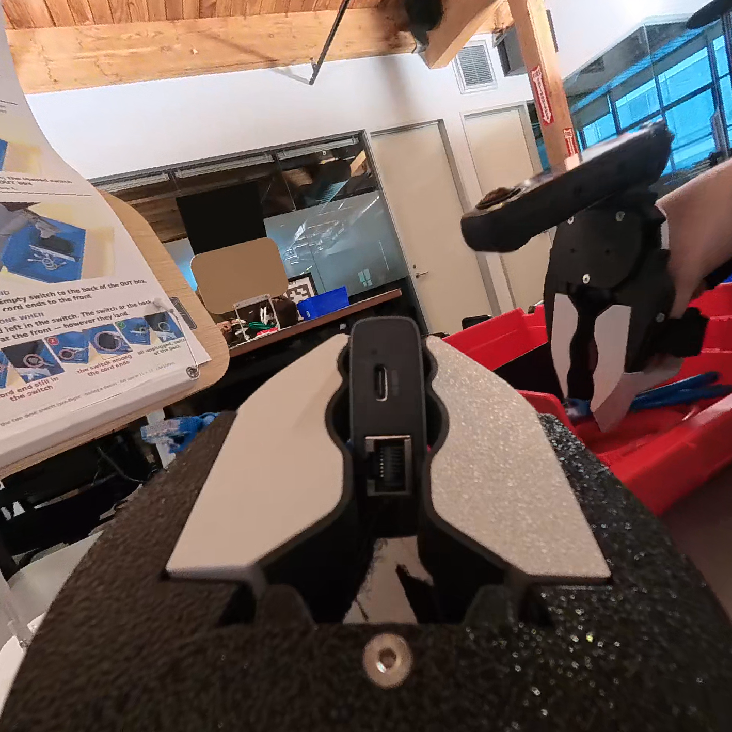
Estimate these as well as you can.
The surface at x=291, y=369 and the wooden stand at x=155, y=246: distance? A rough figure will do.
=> Approx. 43 cm
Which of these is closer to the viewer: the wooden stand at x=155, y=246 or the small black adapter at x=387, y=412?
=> The small black adapter
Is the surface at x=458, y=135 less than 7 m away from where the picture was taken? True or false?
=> True
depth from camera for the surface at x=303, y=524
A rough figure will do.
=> Approx. 7 cm
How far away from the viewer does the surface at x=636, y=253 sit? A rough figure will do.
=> Approx. 23 cm
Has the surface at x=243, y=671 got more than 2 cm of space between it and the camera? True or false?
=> True
